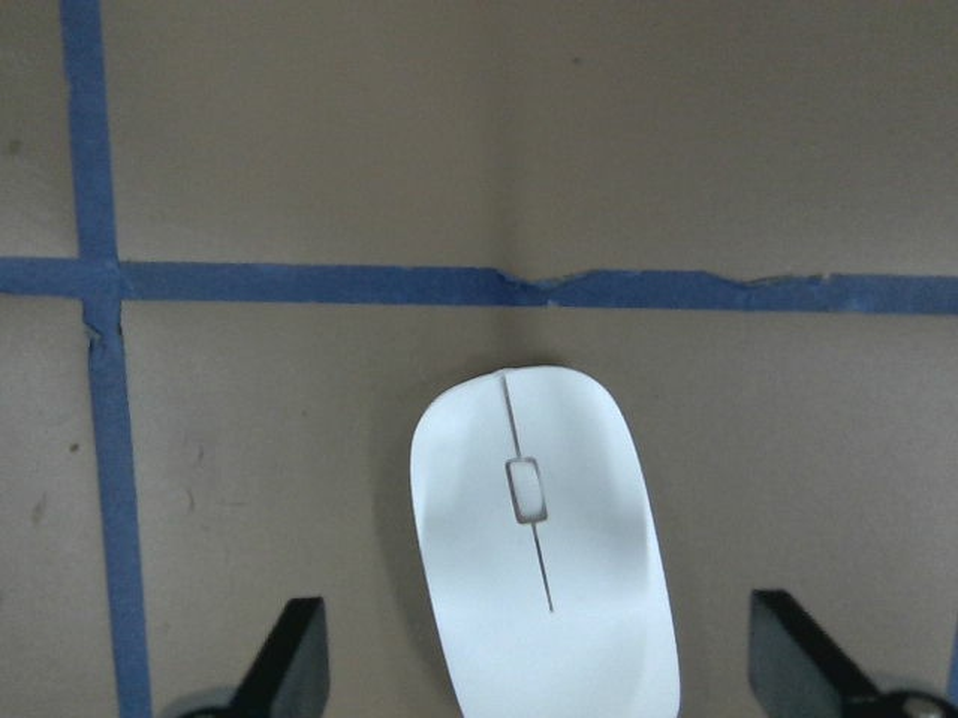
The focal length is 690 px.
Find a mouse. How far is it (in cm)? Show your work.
Pixel: (536, 537)
Edges: (425, 573), (654, 531)
Size in the image = sqrt((654 - 425)**2 + (573 - 531)**2) = 233 px
Actual size ~ 5.7 cm
Distance from the camera = focal length * actual size / size in the image = 690 * 5.7 / 233 = 16.9 cm
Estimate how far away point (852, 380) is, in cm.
18.2
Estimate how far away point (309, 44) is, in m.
0.17
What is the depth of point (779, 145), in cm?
17.2
